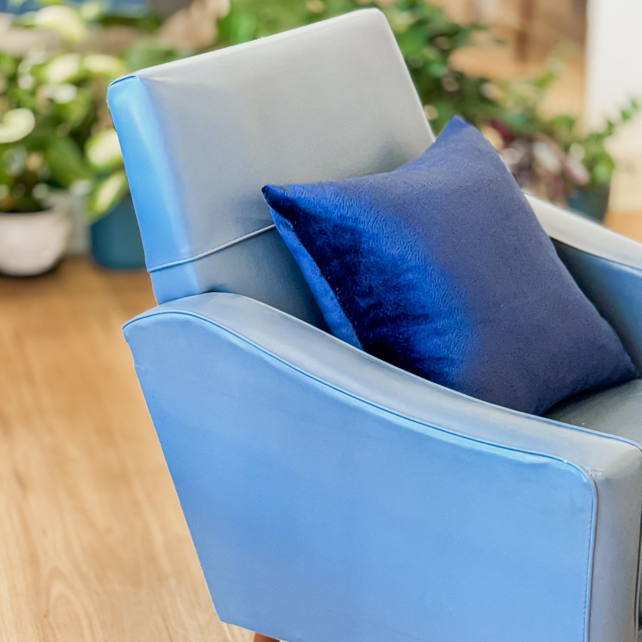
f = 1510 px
Q1. Quick one: depth of pixel column 480, row 301?
A1. 2.07 meters

Q2. Quick one: depth of the teal plant pot at column 117, row 239?
A2. 3.97 meters

Q3. Quick one: depth of the navy blue throw pillow?
A3. 2.06 meters

Q4. Quick one: depth of pixel column 266, row 516?
A4. 2.09 meters

Q5. Quick one: depth of the chair backrest cushion at column 257, row 145?
A5. 2.16 meters

Q6. Quick one: depth of pixel column 395, row 118?
A6. 2.41 meters

Q7. Depth to pixel column 460, row 548, please.
A7. 1.89 meters

Q8. Can you measure the chair backrest cushion at column 257, row 145 to the teal plant pot at column 117, row 239?
A8. 1.86 meters

